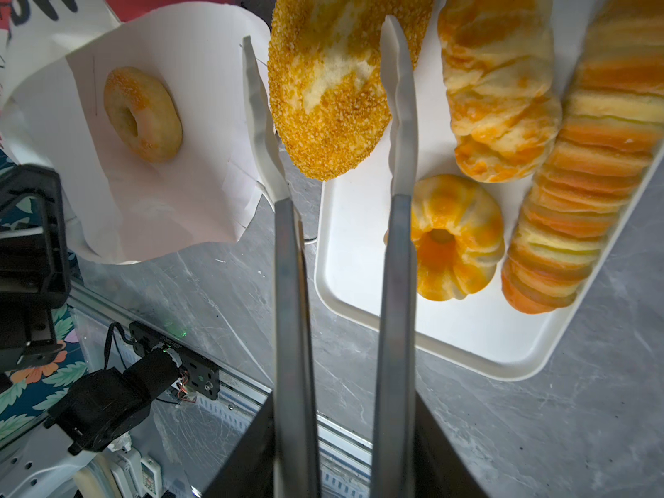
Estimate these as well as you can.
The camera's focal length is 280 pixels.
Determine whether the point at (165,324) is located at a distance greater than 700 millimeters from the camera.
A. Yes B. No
B
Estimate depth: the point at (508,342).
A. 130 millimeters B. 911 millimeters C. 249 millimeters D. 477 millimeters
C
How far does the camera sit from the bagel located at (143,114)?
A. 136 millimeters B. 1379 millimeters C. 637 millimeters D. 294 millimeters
D
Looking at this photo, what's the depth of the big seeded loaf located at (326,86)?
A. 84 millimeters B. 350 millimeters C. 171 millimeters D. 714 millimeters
C
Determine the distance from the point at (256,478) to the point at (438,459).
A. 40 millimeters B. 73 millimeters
A
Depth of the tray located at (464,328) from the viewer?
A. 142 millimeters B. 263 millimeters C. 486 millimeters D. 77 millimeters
B
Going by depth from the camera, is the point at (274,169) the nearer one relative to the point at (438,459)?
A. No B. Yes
A
